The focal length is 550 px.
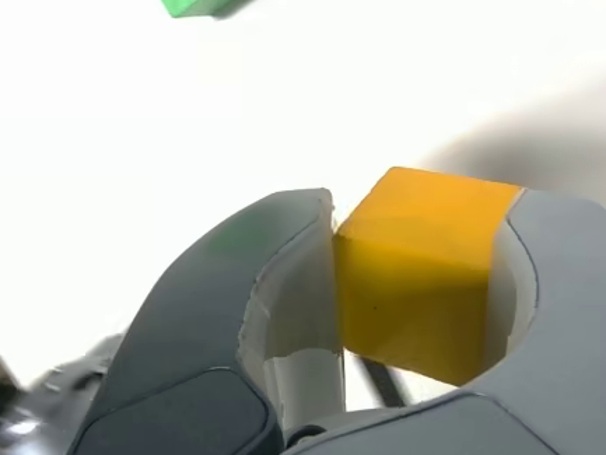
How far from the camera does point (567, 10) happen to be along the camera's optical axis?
9.45 inches

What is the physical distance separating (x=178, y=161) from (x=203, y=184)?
0.064ft

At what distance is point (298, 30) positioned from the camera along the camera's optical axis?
27.7 cm

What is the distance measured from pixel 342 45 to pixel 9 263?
28.2 cm

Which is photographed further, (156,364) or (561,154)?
(561,154)

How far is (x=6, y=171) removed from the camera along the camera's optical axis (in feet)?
1.192

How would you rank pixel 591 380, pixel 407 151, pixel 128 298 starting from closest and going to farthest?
pixel 591 380
pixel 407 151
pixel 128 298

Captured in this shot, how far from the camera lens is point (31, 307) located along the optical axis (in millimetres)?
403

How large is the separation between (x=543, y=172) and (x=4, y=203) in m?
0.337

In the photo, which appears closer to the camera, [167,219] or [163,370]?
[163,370]

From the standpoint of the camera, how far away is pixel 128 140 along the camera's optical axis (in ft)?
1.080

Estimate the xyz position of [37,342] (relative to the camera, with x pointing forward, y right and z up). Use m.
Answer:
(0.415, -0.200, -0.087)

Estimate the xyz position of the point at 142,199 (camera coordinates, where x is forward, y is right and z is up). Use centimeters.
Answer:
(34.2, -9.9, 1.7)

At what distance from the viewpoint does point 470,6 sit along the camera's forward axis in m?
0.251

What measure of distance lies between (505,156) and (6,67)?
29.2cm

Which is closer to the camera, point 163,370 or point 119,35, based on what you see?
point 163,370

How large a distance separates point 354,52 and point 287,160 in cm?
6.8

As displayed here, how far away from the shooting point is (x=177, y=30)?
29.5cm

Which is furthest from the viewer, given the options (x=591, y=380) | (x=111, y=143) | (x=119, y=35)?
(x=111, y=143)

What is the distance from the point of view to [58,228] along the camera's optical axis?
36.9cm

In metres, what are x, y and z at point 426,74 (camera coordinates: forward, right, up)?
(0.267, 0.061, 0.075)

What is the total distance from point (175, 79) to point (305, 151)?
0.270 ft

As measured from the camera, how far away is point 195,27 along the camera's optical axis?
292mm
